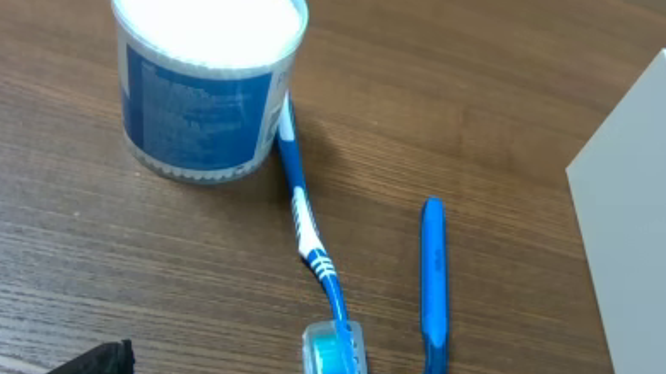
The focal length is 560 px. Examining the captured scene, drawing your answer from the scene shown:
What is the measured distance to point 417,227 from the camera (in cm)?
29.3

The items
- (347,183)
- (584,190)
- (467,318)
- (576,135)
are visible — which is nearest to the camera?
(467,318)

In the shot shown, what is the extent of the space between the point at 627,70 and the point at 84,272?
1.472ft

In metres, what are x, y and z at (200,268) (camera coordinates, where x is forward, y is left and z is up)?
(0.251, 0.056, -0.035)

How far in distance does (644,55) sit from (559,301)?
0.330 metres

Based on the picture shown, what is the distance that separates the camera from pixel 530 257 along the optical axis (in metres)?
0.297

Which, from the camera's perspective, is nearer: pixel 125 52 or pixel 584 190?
pixel 125 52

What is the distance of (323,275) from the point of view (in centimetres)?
25.5

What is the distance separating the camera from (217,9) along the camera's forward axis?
0.795 feet

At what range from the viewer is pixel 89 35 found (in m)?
0.329

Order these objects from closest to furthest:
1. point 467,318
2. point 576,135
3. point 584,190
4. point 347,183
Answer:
1. point 467,318
2. point 347,183
3. point 584,190
4. point 576,135

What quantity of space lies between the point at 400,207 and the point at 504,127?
0.118m

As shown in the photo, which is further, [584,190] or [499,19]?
[499,19]

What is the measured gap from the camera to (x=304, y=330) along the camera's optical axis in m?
0.243

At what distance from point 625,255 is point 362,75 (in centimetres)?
19.5

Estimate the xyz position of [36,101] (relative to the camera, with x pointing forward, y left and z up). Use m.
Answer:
(0.290, 0.143, 0.042)

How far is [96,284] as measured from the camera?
237 millimetres

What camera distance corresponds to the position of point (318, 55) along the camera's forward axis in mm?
368

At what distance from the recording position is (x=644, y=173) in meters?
0.268

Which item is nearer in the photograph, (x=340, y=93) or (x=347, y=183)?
(x=347, y=183)

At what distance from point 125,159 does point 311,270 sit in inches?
4.11

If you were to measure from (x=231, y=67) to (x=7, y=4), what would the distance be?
0.184 meters

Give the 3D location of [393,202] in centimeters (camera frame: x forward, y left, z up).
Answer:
(30.1, -3.4, -0.8)
